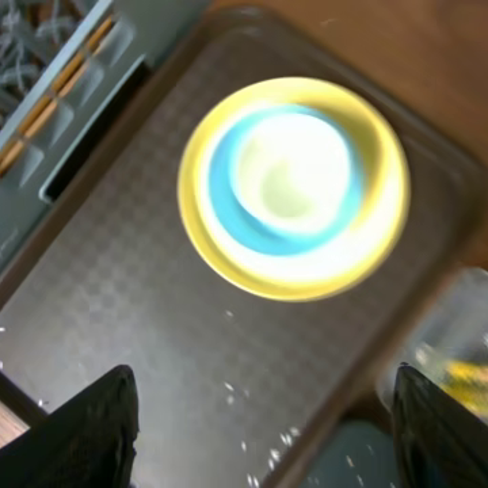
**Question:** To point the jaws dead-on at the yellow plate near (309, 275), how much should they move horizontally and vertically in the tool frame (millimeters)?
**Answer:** 41 mm right, 109 mm down

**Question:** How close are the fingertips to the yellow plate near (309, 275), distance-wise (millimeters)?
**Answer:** 279 mm

